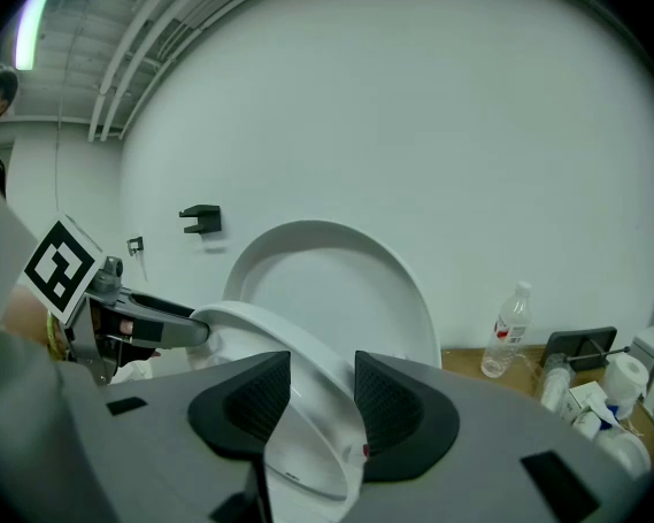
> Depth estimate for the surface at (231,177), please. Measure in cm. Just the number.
55.0
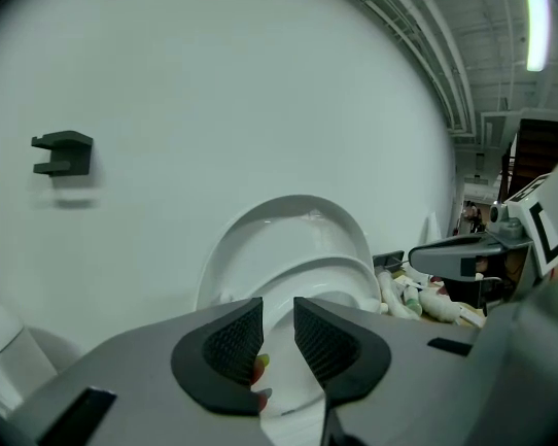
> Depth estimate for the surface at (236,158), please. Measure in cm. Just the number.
41.0
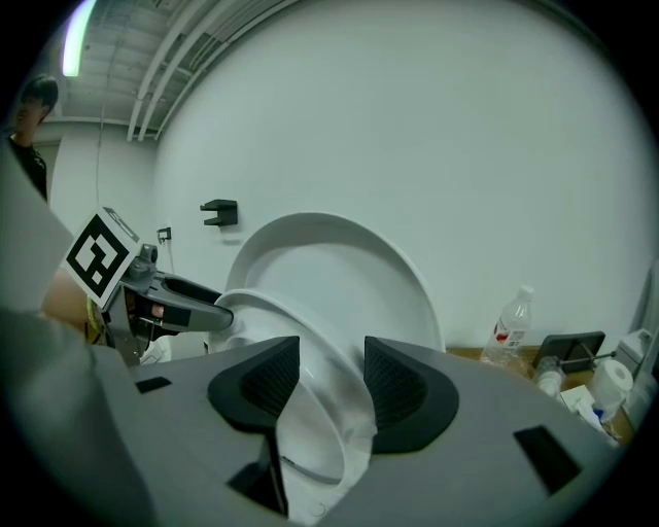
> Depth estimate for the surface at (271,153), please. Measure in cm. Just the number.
46.1
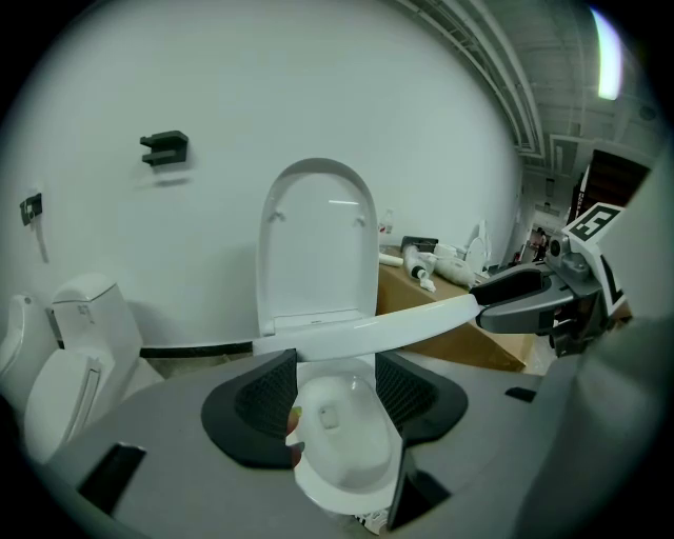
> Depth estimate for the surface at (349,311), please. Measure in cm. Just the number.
56.2
